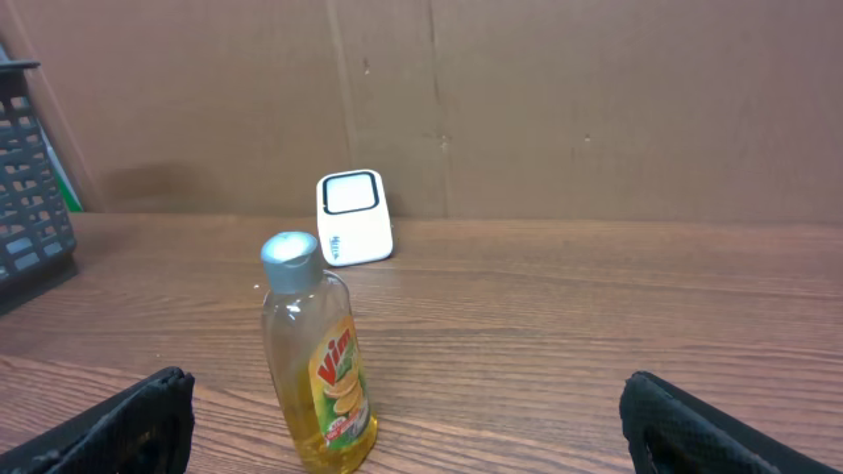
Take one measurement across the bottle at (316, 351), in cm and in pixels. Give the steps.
Real size: about 5.3 cm
Edge pixels: (267, 363), (357, 343)
Apparent size = sqrt((357 - 267)^2 + (363 - 343)^2) = 92 px
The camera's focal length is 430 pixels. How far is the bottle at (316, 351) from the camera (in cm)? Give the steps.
Depth = focal length * real size / apparent size = 430 * 5.3 / 92 = 24.8 cm
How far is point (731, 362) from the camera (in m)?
0.334
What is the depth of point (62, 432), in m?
0.065
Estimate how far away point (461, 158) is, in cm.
61.7
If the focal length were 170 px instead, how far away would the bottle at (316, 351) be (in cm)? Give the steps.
Depth = focal length * real size / apparent size = 170 * 5.3 / 92 = 9.8 cm
